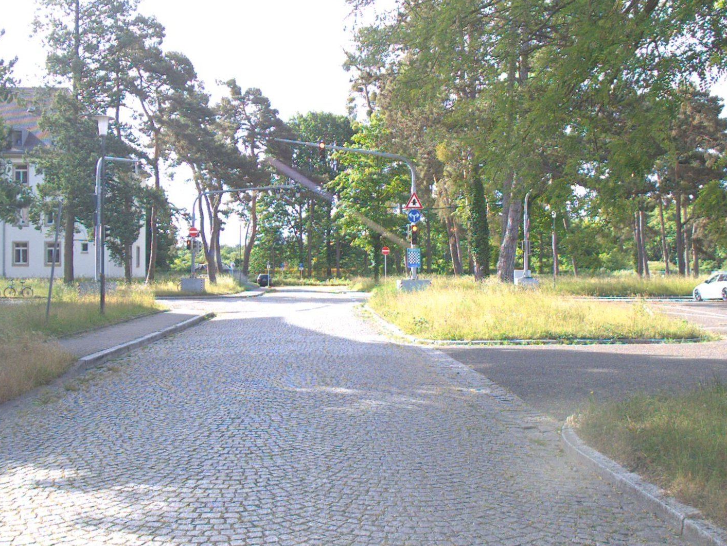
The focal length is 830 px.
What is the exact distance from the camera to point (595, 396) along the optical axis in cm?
1056

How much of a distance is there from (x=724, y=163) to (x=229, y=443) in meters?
6.20

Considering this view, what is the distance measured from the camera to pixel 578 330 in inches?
755

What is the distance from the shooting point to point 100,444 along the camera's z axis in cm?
752

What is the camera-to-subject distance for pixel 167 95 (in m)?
59.4

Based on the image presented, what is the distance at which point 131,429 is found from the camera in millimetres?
8063

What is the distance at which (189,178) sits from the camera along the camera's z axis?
5499 centimetres

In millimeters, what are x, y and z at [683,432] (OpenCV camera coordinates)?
(2522, 1205, 6652)

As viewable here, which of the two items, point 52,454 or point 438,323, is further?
point 438,323

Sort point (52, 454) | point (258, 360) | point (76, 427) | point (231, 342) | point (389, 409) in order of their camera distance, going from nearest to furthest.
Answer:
1. point (52, 454)
2. point (76, 427)
3. point (389, 409)
4. point (258, 360)
5. point (231, 342)

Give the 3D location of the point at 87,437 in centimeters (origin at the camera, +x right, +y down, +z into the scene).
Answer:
(-263, 149, 784)

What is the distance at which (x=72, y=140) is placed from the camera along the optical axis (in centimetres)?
5024

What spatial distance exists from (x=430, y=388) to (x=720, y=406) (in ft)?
13.6

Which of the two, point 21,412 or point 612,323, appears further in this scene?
point 612,323

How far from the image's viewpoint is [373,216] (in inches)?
2581

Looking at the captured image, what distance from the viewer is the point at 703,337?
19292 mm

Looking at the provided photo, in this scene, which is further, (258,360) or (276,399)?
(258,360)

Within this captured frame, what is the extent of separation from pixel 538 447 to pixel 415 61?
4.34 metres

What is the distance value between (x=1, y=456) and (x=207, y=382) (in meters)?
4.28

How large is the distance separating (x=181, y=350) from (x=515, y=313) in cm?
827

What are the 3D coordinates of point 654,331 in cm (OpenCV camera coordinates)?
(664, 129, 1920)

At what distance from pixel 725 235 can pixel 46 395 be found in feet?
27.9

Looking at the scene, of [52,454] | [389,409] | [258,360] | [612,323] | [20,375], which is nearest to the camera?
[52,454]
